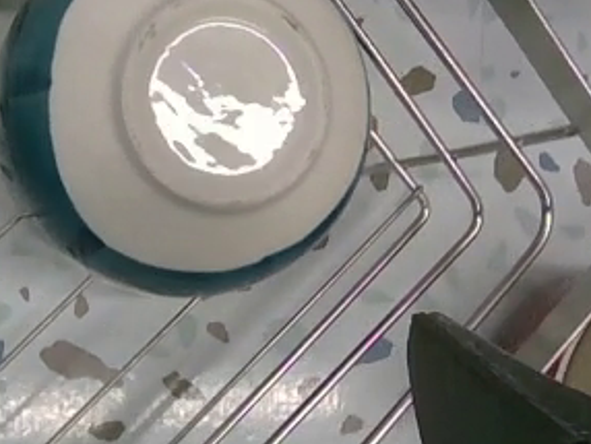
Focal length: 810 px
measured depth of the surface at (180, 416):
0.297 m
measured depth of the surface at (170, 306):
0.294 m
measured depth of the surface at (261, 170):
0.209 m
measured depth of the surface at (302, 42):
0.212 m
